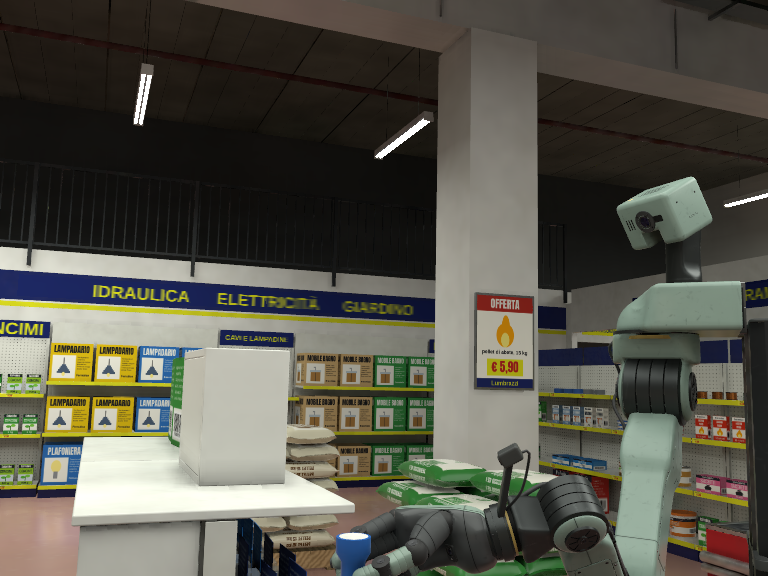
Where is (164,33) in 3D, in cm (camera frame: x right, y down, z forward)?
(-270.2, -313.3, 900.3)

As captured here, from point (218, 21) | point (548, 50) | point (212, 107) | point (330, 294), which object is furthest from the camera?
point (212, 107)

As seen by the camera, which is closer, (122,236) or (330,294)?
(330,294)

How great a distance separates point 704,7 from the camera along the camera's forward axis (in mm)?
7621

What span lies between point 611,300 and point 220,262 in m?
6.22

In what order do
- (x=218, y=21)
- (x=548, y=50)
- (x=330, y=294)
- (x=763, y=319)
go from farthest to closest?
(x=330, y=294), (x=218, y=21), (x=548, y=50), (x=763, y=319)

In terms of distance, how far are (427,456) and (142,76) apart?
5946 mm

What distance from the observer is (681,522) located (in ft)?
20.04

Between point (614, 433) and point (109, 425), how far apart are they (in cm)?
559.3

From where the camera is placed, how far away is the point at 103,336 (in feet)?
29.51

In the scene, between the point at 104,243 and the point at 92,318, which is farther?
the point at 104,243

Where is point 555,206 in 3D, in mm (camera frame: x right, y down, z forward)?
(3445, -1637, 14693)

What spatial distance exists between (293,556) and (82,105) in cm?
1180.3

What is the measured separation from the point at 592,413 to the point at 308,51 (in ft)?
18.73

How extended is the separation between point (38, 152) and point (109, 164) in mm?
1031

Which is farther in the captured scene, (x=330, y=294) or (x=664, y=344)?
(x=330, y=294)

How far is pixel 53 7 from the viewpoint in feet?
27.65

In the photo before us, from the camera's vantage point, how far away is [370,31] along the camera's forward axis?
6.79m

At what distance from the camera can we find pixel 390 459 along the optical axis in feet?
31.94

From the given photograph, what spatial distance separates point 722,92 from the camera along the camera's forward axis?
26.265ft

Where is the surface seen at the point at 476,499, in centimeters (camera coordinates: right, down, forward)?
(49.3, 112.8, 390.1)

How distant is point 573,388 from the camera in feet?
26.63

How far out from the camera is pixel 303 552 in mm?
5315
